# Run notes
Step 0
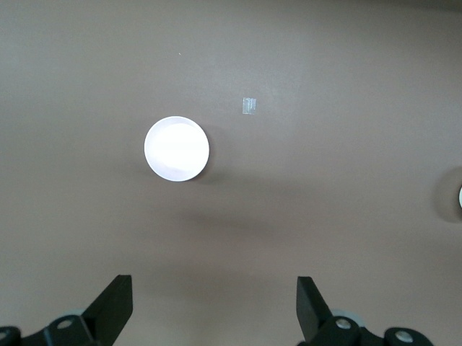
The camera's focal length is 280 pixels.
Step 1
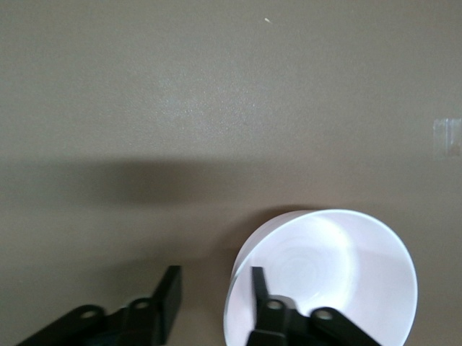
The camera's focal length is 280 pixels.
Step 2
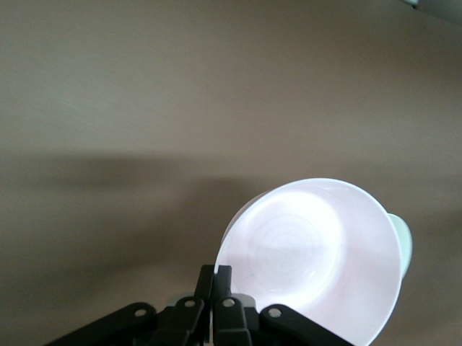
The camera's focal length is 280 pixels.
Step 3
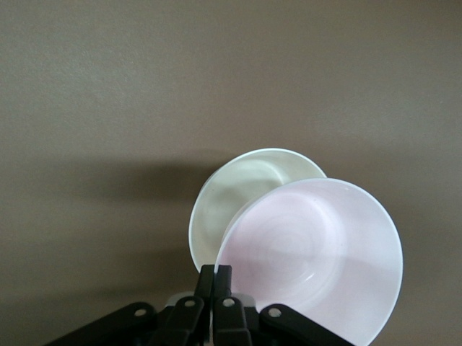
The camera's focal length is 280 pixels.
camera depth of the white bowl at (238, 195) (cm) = 23.7
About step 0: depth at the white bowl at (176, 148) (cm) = 54.7
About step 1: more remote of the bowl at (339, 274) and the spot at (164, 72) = bowl at (339, 274)
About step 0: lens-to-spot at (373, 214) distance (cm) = 57.7
